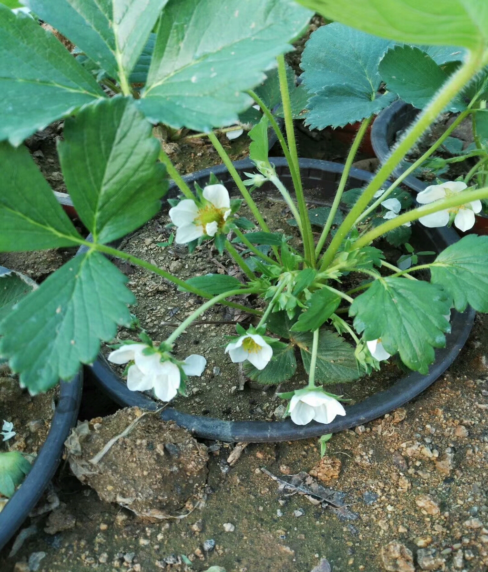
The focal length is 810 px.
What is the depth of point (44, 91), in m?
0.35
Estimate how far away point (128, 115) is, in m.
0.34
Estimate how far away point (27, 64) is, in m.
0.36
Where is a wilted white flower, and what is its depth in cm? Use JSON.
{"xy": [155, 370], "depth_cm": 37.2}
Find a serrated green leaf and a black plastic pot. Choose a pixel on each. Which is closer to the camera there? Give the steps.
Serrated green leaf: pixel (111, 168), depth ≈ 35.2 cm
Black plastic pot: pixel (357, 412), depth ≈ 43.5 cm
Comparison: 35.2 < 43.5
Closer to the camera: serrated green leaf
